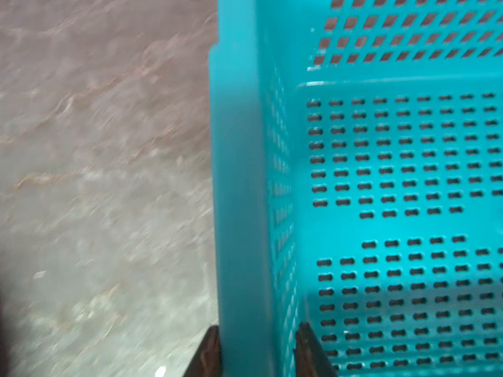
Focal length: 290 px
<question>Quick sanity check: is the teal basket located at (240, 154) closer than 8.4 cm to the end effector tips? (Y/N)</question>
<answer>Y.</answer>
